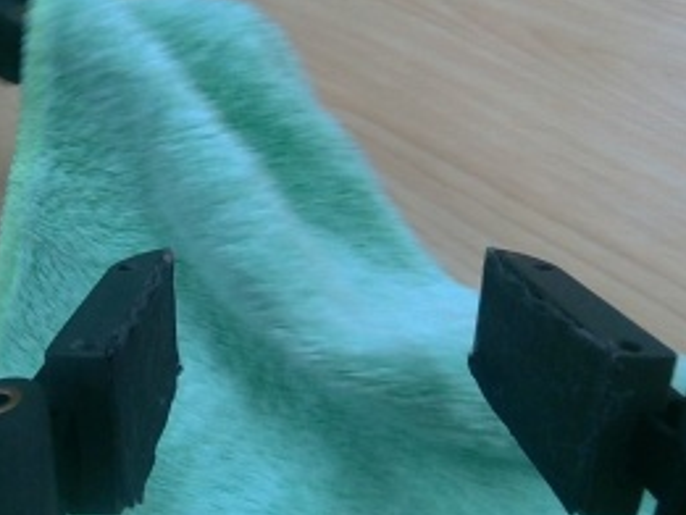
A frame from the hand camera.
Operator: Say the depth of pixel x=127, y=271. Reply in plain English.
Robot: Pixel x=127, y=271 lies at roughly 86mm from the camera.
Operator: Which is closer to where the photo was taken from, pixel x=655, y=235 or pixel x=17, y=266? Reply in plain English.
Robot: Of pixel x=655, y=235 and pixel x=17, y=266, the one in front from the camera's view is pixel x=17, y=266.
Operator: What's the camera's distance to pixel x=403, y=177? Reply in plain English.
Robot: Relative to the camera, pixel x=403, y=177 sits at a depth of 245mm.
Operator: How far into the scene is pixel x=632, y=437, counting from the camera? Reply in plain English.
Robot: The distance from the camera to pixel x=632, y=437 is 73mm.
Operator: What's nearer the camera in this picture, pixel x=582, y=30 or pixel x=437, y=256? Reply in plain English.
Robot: For pixel x=582, y=30 versus pixel x=437, y=256, closer to the camera is pixel x=437, y=256.
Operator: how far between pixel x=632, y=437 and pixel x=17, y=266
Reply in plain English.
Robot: The distance separating pixel x=632, y=437 and pixel x=17, y=266 is roughly 136mm.
